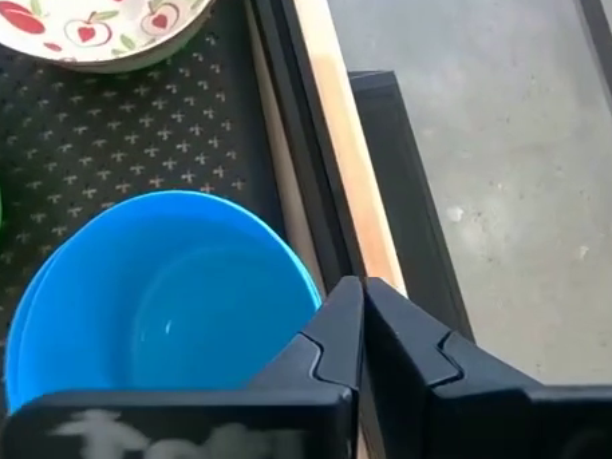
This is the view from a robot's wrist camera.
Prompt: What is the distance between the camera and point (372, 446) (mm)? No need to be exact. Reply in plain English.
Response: From the lens, point (372, 446) is about 211 mm away.

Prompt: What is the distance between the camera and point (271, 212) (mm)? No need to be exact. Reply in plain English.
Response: From the lens, point (271, 212) is about 225 mm away.

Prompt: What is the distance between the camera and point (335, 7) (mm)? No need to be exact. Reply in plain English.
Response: From the lens, point (335, 7) is about 1141 mm away.

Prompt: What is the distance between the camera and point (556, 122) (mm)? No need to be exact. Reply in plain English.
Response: From the lens, point (556, 122) is about 1190 mm away.

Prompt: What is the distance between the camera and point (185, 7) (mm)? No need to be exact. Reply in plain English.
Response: From the lens, point (185, 7) is about 213 mm away.

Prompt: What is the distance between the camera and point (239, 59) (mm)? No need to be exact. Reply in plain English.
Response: From the lens, point (239, 59) is about 232 mm away.

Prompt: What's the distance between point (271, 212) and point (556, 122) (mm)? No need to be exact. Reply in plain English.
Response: Point (271, 212) and point (556, 122) are 1244 mm apart.

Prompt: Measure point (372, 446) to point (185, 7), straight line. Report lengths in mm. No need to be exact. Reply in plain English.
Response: The 3D distance between point (372, 446) and point (185, 7) comes to 232 mm.

